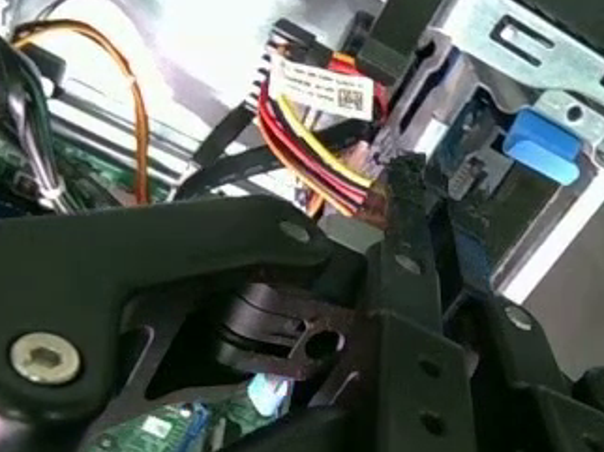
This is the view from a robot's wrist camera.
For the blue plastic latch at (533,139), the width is 0.015 m.
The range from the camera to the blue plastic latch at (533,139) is 0.158 m.
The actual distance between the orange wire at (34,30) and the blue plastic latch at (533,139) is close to 0.205 m.
